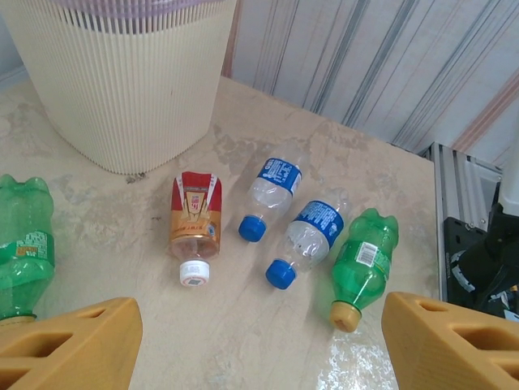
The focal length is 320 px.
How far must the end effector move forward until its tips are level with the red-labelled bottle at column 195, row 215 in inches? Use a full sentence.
Depth-wise, along the approach, the red-labelled bottle at column 195, row 215 lies in front of the fingers by 8.9 inches.
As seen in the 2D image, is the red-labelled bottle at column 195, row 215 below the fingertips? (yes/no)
No.
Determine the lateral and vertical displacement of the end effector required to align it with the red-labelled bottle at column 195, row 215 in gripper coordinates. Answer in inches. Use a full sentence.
Aligning the claw with the red-labelled bottle at column 195, row 215 in the gripper's frame takes 2.7 inches left and 3.9 inches down.
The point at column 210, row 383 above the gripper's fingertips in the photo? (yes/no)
No.
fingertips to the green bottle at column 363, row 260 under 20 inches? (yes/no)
yes
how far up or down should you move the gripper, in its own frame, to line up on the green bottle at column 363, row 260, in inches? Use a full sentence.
In the end effector's frame, the vertical correction needed to align with the green bottle at column 363, row 260 is 5.8 inches down.
